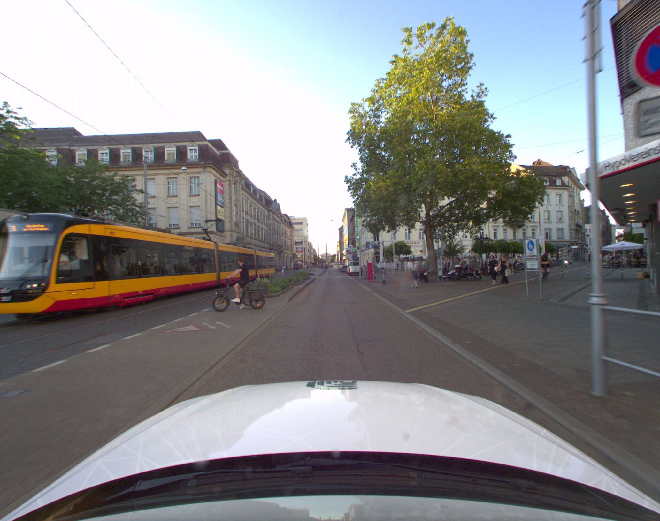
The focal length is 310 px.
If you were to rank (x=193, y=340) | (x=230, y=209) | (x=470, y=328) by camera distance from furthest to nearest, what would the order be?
(x=230, y=209) → (x=470, y=328) → (x=193, y=340)

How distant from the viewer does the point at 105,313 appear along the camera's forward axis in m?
11.5

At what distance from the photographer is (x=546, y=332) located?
6.19 metres

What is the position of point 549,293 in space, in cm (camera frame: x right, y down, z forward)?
(861, 129, 1224)

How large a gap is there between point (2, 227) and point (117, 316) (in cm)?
1149

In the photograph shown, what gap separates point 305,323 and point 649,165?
7.83 m

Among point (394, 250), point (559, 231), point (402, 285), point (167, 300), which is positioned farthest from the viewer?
point (559, 231)

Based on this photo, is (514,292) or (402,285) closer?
(514,292)

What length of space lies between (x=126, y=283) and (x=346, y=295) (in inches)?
374

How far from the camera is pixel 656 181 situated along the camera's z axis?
7.24 metres

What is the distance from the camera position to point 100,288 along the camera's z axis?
10.6 metres

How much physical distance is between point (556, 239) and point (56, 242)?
8098 cm

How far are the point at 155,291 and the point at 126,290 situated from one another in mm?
2003

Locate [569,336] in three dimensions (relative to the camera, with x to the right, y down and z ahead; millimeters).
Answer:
(4405, 1393, 5729)

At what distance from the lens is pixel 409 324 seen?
7897 millimetres

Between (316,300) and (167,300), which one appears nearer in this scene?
(316,300)

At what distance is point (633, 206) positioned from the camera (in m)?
10.7

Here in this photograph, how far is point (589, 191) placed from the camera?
3.46 metres

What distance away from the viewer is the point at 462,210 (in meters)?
27.9

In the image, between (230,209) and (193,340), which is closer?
(193,340)

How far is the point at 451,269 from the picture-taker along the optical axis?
25.7 metres

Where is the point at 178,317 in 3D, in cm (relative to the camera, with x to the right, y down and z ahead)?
(-480, 178, 977)

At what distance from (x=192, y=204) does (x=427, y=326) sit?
46463 millimetres
